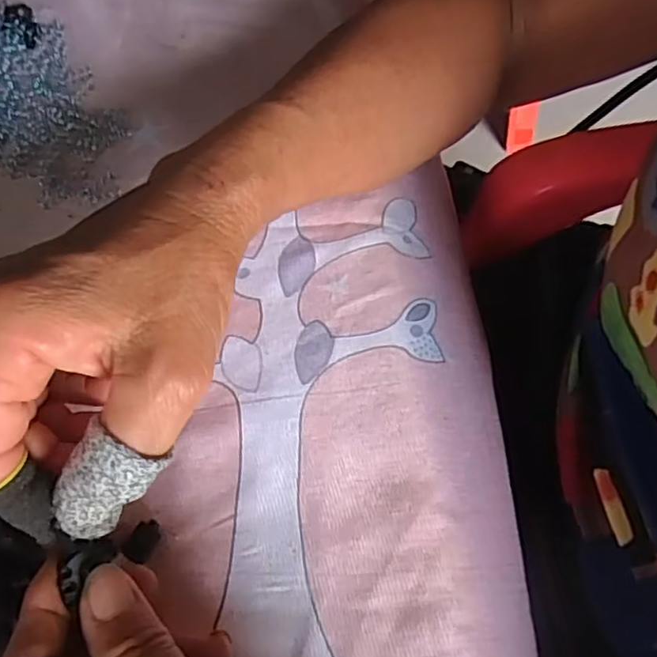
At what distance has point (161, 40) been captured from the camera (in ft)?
1.15

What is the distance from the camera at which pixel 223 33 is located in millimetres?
351

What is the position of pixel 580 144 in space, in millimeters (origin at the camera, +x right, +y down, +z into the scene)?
(126, -96, 343)

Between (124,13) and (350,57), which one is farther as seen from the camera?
(124,13)

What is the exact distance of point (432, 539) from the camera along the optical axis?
0.779 ft

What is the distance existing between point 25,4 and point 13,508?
1.041 feet

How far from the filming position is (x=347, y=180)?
268 millimetres

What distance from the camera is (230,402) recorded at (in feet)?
0.83

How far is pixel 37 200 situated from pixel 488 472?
246mm

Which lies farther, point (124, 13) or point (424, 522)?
point (124, 13)

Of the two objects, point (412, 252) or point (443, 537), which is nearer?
point (443, 537)

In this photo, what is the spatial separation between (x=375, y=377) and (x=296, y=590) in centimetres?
8.8

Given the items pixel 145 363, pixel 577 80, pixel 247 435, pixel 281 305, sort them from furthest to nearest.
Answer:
pixel 577 80, pixel 281 305, pixel 247 435, pixel 145 363

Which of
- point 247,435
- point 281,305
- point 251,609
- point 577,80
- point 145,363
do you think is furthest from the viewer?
point 577,80

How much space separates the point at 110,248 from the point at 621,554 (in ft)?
0.71

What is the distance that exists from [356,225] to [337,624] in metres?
0.17

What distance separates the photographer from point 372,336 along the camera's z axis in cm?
27.2

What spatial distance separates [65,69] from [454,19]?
0.21 m

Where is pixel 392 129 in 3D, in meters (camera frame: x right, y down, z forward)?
(0.026, -0.087, 0.276)

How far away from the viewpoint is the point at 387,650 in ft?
0.72

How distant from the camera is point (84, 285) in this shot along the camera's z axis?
178 millimetres

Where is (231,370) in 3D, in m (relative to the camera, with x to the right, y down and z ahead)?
(-0.043, 0.017, 0.261)

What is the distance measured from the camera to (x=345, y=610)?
0.737ft
